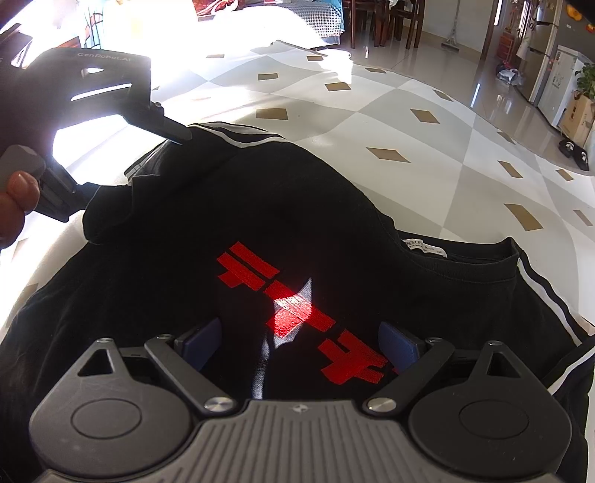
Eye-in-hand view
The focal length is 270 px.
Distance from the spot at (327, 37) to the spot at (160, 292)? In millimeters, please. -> They're about 2003 millimeters apart.
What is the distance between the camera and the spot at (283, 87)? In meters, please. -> 0.456 meters from the camera.
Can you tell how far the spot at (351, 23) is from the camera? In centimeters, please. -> Maybe 148.8 centimeters.
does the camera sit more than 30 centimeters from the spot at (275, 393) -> no
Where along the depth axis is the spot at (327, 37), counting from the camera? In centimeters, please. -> I'd estimate 143.2 centimeters.
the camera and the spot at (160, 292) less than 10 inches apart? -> yes
